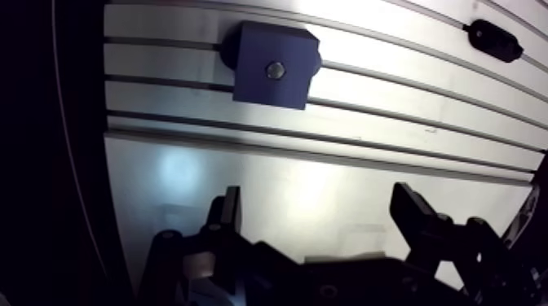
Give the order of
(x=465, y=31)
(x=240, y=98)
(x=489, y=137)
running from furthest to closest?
(x=489, y=137)
(x=465, y=31)
(x=240, y=98)

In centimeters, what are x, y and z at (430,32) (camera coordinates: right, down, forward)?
(21.6, -16.0, 33.8)

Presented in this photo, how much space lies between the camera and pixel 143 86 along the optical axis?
1.211ft

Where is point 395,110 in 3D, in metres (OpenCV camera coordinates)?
(0.180, -0.062, 0.395)

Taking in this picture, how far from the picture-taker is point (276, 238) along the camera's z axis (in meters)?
0.498

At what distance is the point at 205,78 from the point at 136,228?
275 mm

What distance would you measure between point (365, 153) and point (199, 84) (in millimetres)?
248

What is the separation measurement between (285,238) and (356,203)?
13.0 cm

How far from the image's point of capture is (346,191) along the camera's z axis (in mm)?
454

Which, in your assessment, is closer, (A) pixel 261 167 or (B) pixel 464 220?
(A) pixel 261 167

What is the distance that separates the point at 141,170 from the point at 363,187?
1.062 feet

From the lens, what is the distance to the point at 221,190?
0.442m

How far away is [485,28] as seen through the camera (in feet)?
1.042

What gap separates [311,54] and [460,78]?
0.813 ft

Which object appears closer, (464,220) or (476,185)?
(476,185)

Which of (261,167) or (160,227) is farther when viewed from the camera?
(160,227)

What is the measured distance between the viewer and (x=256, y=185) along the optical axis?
44.0cm

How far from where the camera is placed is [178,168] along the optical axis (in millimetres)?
420

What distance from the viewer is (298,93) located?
0.307m

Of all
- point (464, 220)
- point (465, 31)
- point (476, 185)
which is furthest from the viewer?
point (464, 220)

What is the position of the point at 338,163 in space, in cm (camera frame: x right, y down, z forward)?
(10.6, 1.1, 42.9)

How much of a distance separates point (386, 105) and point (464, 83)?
132 millimetres

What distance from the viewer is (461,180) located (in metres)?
0.450
